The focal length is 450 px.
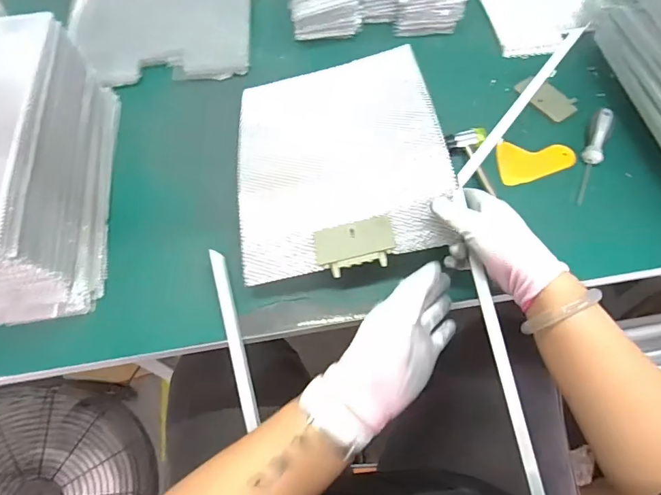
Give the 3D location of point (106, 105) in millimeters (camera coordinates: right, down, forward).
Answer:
(-316, -202, 659)

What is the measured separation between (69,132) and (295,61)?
1.075 ft

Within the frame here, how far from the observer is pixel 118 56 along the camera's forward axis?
0.700 metres

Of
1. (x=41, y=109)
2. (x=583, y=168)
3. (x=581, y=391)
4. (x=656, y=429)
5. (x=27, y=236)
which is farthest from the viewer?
(x=583, y=168)

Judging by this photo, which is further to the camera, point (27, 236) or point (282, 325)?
point (282, 325)

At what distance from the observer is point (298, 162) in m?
0.559

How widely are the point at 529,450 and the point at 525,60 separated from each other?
54.0 cm

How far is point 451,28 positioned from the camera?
0.710m

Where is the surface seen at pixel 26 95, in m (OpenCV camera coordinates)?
(-0.324, -0.163, 0.502)

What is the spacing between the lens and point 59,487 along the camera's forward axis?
0.867 meters

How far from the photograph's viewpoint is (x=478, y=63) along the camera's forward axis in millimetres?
685

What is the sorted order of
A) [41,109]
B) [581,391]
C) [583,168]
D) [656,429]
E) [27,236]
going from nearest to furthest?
[656,429] → [581,391] → [27,236] → [41,109] → [583,168]

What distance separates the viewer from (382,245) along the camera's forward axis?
48.7 cm

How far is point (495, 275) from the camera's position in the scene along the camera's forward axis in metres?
0.432

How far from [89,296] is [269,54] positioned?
43.3 cm

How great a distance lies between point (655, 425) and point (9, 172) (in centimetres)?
60.2

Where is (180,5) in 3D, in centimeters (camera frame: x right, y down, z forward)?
(-23.9, -39.1, 74.1)

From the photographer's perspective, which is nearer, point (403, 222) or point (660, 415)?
point (660, 415)

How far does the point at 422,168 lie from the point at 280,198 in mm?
170

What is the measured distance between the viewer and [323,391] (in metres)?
0.364

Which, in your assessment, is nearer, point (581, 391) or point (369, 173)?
point (581, 391)

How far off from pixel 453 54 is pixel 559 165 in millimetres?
261

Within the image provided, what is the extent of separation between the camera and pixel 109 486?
0.921 metres
